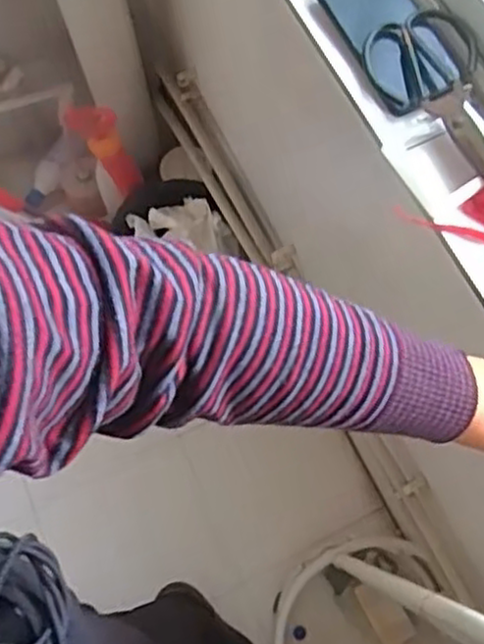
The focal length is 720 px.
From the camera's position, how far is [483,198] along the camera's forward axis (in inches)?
23.70

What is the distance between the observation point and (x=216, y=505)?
58.61 inches

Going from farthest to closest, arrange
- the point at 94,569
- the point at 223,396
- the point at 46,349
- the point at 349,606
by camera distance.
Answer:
1. the point at 94,569
2. the point at 349,606
3. the point at 223,396
4. the point at 46,349

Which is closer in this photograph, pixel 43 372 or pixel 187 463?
pixel 43 372

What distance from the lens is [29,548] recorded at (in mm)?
506

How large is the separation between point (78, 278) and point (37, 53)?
1314 mm

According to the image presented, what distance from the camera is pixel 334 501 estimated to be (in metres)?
1.450

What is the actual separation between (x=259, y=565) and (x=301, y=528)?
106mm

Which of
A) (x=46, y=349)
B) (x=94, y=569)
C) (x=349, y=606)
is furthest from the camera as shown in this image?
(x=94, y=569)

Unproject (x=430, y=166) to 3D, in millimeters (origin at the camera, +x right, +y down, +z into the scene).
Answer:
(173, -144, 640)

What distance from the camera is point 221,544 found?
1468 mm

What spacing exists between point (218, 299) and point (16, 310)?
107 mm

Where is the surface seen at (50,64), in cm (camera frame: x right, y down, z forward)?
(-39.2, -53.1, 146.5)

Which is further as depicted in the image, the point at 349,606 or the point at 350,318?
the point at 349,606

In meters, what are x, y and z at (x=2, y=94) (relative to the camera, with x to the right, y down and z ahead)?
(-0.491, -0.469, 1.479)

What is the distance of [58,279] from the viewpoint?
0.286 metres

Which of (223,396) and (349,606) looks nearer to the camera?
(223,396)

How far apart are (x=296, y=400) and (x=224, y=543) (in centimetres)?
116.2

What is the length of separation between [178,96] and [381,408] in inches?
44.97

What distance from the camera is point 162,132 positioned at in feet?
6.100

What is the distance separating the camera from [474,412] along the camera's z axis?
418 millimetres

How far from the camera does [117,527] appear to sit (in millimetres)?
1493

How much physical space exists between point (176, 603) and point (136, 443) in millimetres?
425
